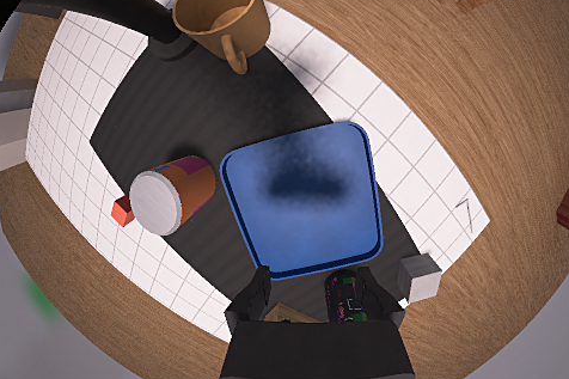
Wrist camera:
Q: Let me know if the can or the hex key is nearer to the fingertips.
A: the can
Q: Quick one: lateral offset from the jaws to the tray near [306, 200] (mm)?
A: left: 5 mm
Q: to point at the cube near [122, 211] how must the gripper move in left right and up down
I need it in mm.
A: left: 307 mm, up: 11 mm
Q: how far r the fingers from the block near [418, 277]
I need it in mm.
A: roughly 219 mm
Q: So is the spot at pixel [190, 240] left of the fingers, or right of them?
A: left
